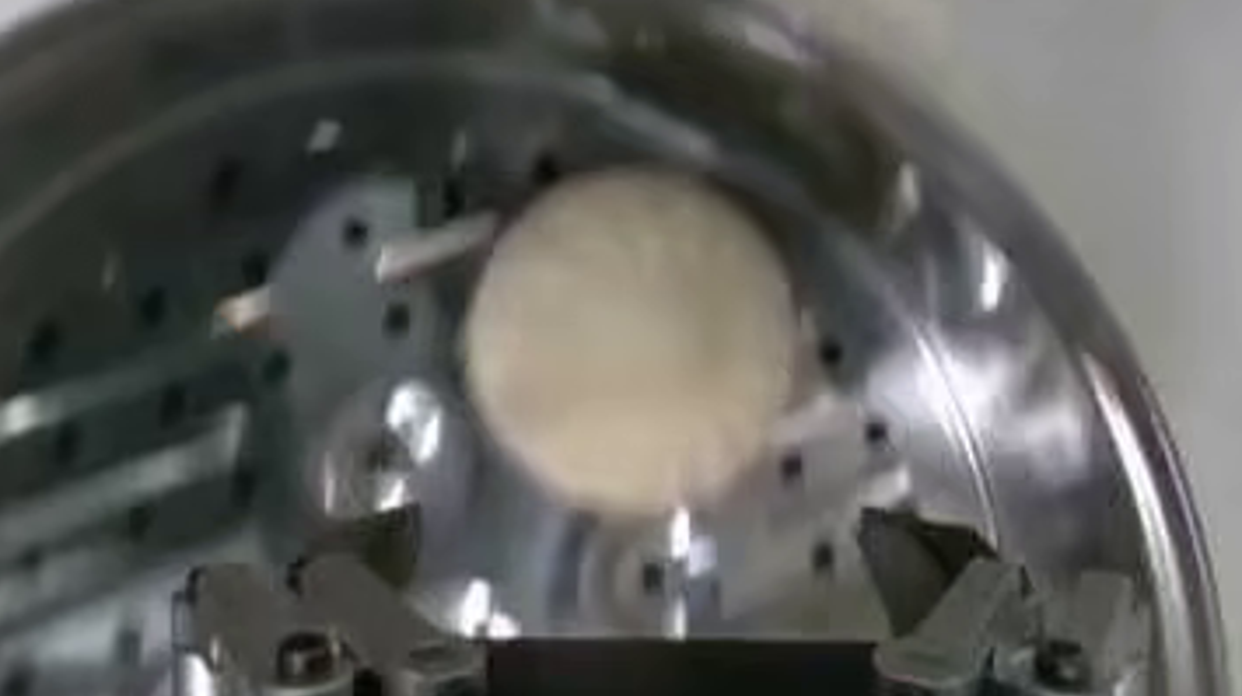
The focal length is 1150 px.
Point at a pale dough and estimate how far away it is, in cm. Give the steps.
Position in the image: (627, 337)
Opposite edges: (516, 222), (753, 459)
Size in the image = sqrt((753 - 516)^2 + (459 - 222)^2) = 335 px
True size: about 7.4 cm
Depth = focal length * true size / size in the image = 1150 * 7.4 / 335 = 25.4 cm
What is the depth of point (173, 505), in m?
0.26
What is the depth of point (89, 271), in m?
0.26
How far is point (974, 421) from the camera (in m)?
0.28
